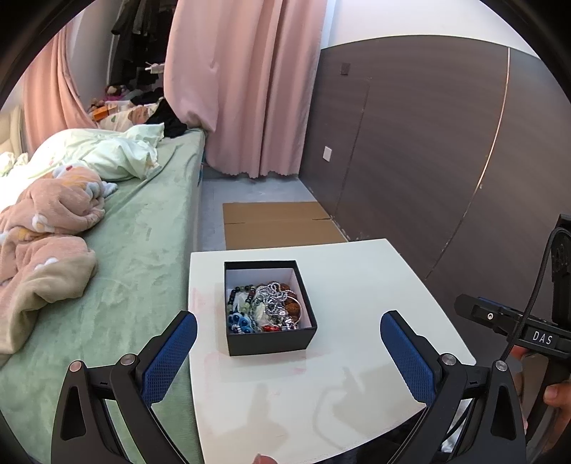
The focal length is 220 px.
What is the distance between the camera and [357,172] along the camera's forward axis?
109.7cm

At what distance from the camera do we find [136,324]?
0.811 feet

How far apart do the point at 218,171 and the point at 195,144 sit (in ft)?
2.107

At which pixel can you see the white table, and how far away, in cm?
[357,285], 37.9 cm

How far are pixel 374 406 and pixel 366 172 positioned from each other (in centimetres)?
104.9

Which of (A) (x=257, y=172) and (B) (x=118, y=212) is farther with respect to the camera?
(A) (x=257, y=172)

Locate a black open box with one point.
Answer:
(269, 341)

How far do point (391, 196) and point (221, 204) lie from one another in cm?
102.4

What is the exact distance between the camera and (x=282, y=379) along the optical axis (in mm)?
236

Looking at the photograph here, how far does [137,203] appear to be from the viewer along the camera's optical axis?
0.486 meters

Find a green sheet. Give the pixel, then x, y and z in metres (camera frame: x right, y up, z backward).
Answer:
(142,250), at (-0.282, -0.003, -0.362)

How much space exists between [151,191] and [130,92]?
1921mm

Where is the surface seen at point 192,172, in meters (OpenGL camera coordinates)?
(-0.350, 0.281, -0.728)

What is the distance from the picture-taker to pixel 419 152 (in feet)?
2.267

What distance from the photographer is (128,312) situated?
257 millimetres

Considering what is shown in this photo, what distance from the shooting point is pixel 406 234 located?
2.700 feet

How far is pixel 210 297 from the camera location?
314mm

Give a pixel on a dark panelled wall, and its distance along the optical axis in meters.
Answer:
[428,142], 0.637 meters

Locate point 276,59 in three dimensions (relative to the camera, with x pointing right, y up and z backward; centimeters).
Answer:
(-7.7, 128.8, -108.8)

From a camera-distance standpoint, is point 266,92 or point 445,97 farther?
point 266,92
